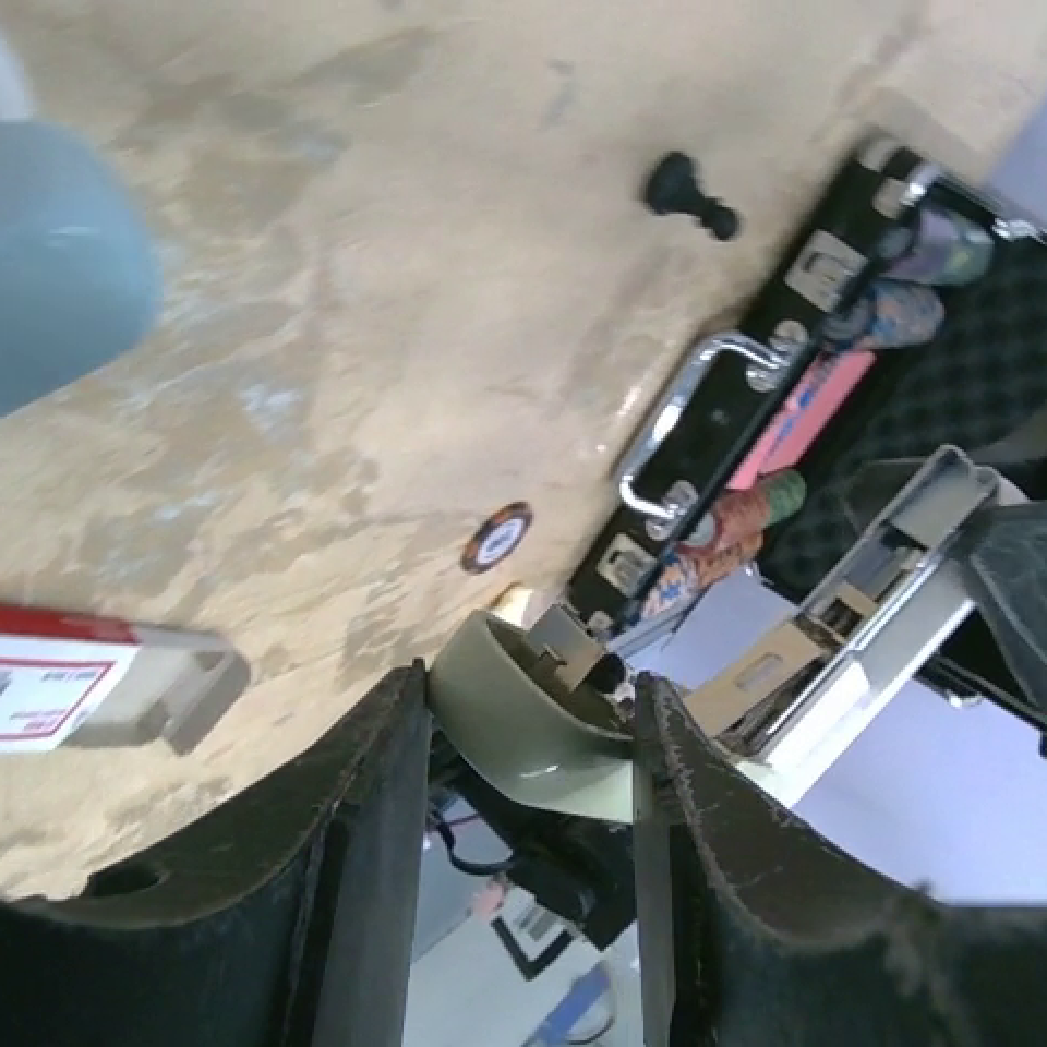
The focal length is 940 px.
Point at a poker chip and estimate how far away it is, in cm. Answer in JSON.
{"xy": [491, 546], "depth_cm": 41.2}
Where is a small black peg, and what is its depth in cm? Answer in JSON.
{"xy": [670, 195], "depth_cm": 30.3}
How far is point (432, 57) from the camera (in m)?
0.20
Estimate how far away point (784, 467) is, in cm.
63.0
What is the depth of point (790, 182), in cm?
38.6
